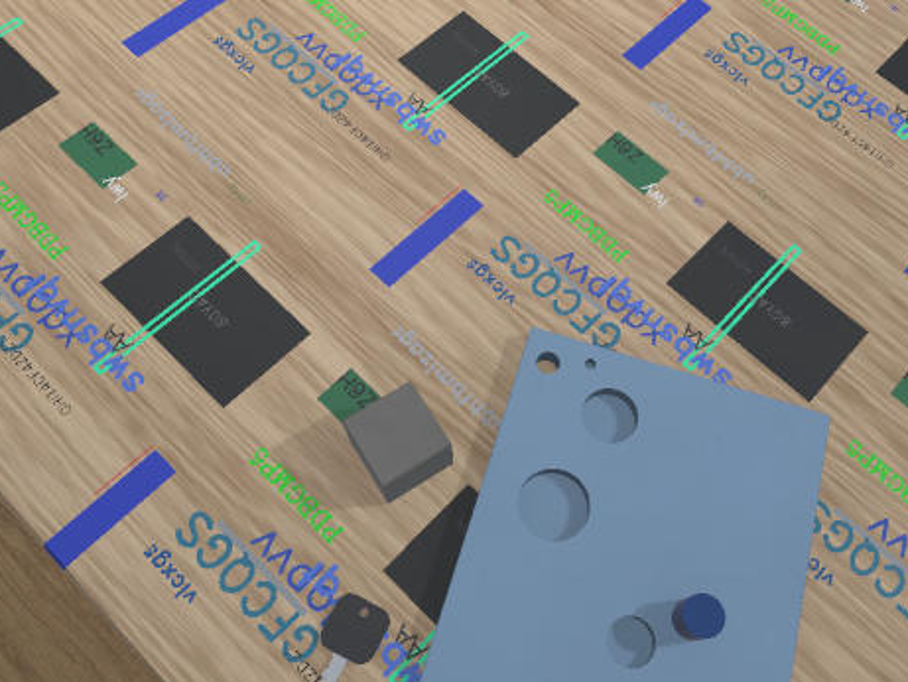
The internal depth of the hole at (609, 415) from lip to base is 0.9 cm.
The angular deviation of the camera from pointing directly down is 23°.
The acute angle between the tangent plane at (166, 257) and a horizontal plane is 0°.
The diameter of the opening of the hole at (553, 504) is 3.3 cm.
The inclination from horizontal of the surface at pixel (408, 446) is 0°.
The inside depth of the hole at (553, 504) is 0.9 cm.
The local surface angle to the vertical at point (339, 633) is 90°.
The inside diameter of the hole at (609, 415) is 2.7 cm.
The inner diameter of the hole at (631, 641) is 2.1 cm.
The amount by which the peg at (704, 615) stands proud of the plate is 1.8 cm.
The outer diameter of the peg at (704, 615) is 1.8 cm.
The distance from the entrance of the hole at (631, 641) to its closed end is 0.7 cm.
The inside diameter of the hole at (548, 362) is 1.1 cm.
